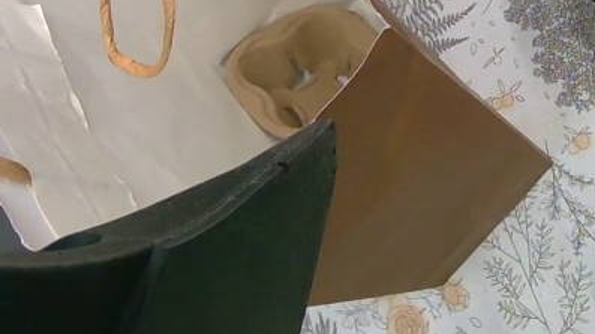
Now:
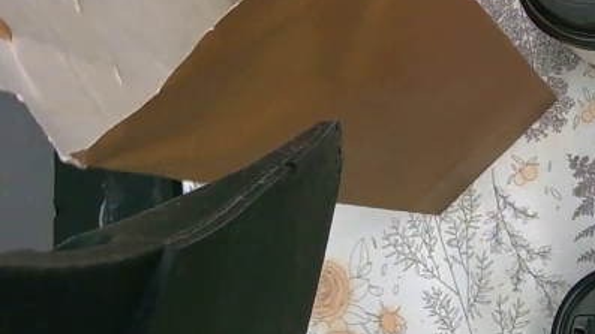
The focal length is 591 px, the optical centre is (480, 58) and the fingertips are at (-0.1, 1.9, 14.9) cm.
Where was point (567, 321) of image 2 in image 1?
out of view
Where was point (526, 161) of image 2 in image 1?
[579, 130]
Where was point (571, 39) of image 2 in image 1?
out of view
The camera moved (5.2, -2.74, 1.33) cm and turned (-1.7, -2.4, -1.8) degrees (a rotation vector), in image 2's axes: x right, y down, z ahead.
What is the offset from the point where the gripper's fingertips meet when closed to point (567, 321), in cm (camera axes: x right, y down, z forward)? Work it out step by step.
Same point in image 1: out of view, so can't triangulate
Depth by eye ≈ 33.2 cm
Right of the camera = (x - centre x) × depth / focal length = (567 - 480) × 33.2 / 591 = 4.9 cm
Down from the camera = (y - centre y) × depth / focal length = (321 - 58) × 33.2 / 591 = 14.8 cm
From the fingertips = (right, down, depth) - fingertips = (4.9, 14.8, 33.2) - (-0.1, 1.9, 14.9) = (5.0, 12.9, 18.3) cm
Is that point where the fingertips would close? no
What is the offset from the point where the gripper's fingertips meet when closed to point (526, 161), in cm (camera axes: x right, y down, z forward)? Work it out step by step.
Same point in image 1: (579, 130)
Lens distortion: small
With the camera's turn undone = (579, 130) rotated by (1.7, 2.4, 1.8) degrees = (602, 116)
Disparity in x = 602 - 526 = 76 px
Pixels from centre = 602 - 480 = 122 px
Depth = (focal length × move right - pixels from centre × move ahead) / disparity = (591 × 5.2 - 122 × 1.33) / 76 = (3073.2 - 162.26) / 76 = 2910.94 / 76 = 38.3 cm
Right of the camera = (x - centre x) × depth / focal length = (526 - 480) × 38.3 / 591 = 3.0 cm
Down from the camera = (y - centre y) × depth / focal length = (161 - 58) × 38.3 / 591 = 6.7 cm
From the fingertips = (right, down, depth) - fingertips = (3.0, 6.7, 38.3) - (-0.1, 1.9, 14.9) = (3.1, 4.8, 23.4) cm
Is that point where the fingertips would close? no
